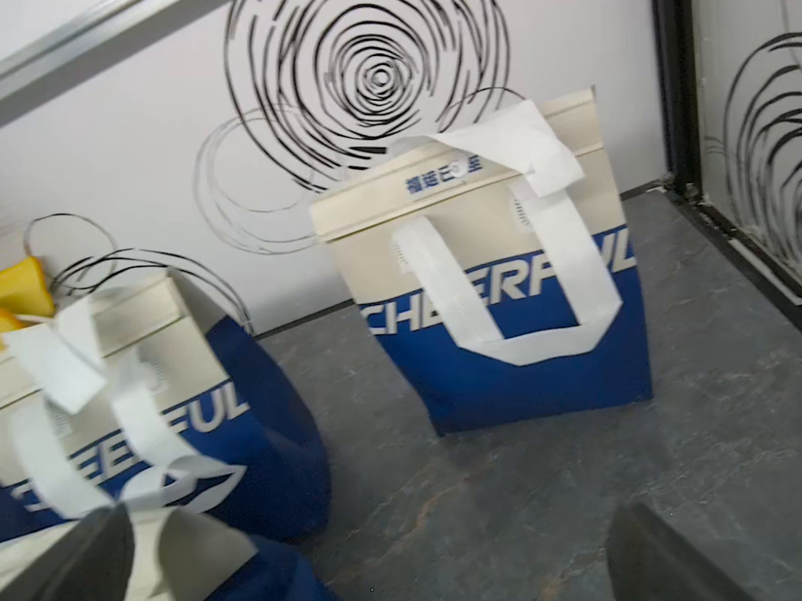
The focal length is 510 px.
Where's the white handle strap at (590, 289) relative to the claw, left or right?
Right.
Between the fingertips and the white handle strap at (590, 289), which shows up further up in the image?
The white handle strap at (590, 289).
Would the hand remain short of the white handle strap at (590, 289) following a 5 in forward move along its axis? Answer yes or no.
Yes.
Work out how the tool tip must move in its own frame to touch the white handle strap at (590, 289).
4.7 in right, 2.4 in down, 7.1 in forward.
